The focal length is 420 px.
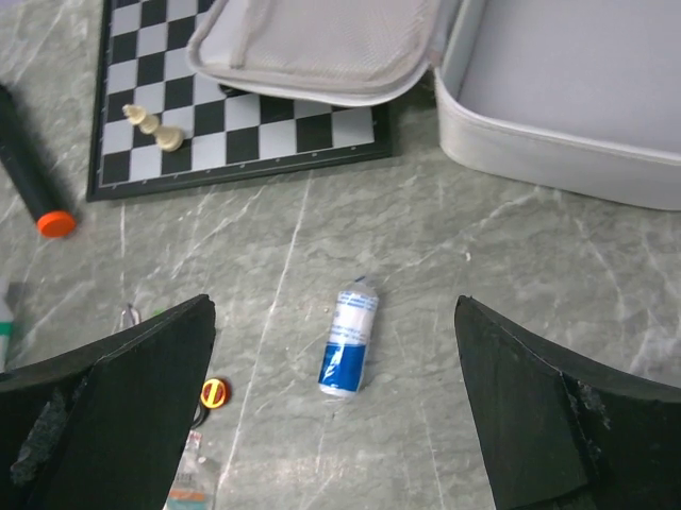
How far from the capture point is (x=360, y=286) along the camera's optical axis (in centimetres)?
35.1

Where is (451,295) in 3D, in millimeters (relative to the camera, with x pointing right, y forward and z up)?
(85, 344, -35)

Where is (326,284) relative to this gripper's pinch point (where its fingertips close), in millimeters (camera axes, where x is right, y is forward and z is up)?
(-15, 222, -9)

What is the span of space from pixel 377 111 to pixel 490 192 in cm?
12.2

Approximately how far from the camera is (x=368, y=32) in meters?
0.306

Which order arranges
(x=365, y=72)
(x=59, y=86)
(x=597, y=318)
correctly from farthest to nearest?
(x=59, y=86) > (x=597, y=318) > (x=365, y=72)

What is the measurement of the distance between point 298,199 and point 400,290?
129 mm

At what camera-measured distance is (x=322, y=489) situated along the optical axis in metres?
0.337

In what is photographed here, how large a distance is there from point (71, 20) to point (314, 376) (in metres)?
0.528

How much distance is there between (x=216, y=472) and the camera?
0.360 meters

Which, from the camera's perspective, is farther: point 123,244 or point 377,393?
point 123,244

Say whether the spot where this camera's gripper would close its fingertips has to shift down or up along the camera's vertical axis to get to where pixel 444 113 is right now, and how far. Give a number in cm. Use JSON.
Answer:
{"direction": "up", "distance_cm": 12.0}

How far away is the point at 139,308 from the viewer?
0.410 meters

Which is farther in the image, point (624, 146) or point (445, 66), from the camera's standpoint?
point (445, 66)

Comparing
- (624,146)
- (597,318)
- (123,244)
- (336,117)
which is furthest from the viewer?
(123,244)

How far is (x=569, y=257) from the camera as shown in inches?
13.02

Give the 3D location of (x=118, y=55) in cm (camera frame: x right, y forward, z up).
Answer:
(-25.4, 45.5, 21.7)

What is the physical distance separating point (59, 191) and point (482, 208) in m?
0.452

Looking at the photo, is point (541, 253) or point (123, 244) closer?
point (541, 253)

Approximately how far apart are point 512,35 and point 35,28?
1.879 ft

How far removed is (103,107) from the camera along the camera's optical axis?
44.6 centimetres

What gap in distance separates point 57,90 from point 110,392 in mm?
555

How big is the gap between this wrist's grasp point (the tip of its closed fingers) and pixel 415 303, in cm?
21.0

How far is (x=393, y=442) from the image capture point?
1.070 ft

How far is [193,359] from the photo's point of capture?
128 millimetres

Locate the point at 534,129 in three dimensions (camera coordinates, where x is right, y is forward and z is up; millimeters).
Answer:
(122, 273, 82)

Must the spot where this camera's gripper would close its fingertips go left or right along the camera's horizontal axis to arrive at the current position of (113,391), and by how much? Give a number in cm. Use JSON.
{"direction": "left", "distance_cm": 4.4}
